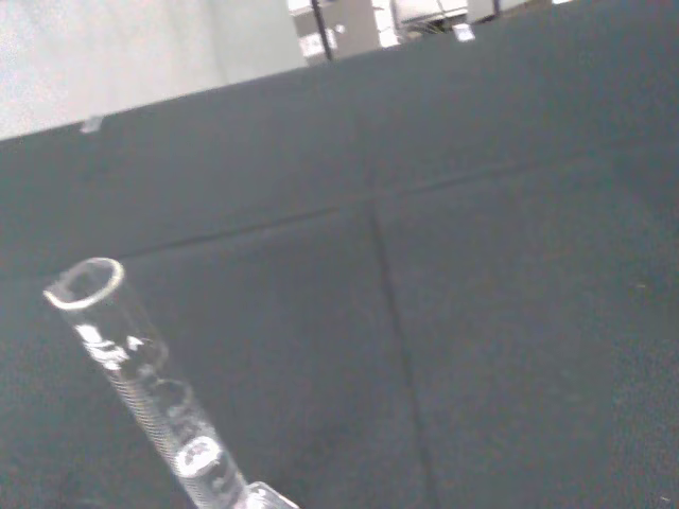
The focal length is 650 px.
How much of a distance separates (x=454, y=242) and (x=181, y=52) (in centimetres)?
147.3

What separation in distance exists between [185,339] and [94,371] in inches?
2.82

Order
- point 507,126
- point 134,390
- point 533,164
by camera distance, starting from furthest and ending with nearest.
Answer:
point 507,126 → point 533,164 → point 134,390

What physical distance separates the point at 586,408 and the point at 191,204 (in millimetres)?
429

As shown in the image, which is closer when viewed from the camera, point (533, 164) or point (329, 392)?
point (329, 392)

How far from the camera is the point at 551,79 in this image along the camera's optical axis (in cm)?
70.3

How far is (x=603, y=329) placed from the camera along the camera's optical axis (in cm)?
43.2

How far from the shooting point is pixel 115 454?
438 mm

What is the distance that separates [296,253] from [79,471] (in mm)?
236

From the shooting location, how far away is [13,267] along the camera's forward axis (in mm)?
641

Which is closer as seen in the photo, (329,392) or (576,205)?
(329,392)

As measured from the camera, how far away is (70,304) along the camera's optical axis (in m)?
0.241

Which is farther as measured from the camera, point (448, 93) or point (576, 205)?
point (448, 93)

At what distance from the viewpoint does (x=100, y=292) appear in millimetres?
243

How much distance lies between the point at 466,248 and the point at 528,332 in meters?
0.101

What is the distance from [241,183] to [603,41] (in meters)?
0.440

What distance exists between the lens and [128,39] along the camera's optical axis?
5.695 ft

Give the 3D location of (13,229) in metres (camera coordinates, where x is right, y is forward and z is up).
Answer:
(-0.351, 0.698, 0.028)

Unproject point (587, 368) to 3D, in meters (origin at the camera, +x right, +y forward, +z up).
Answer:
(0.154, 0.411, -0.071)

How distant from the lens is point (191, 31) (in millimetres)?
1768

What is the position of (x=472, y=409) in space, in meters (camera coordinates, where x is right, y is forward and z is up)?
(0.081, 0.405, -0.096)

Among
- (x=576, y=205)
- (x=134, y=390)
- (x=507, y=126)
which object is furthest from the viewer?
(x=507, y=126)

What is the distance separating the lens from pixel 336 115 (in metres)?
0.744
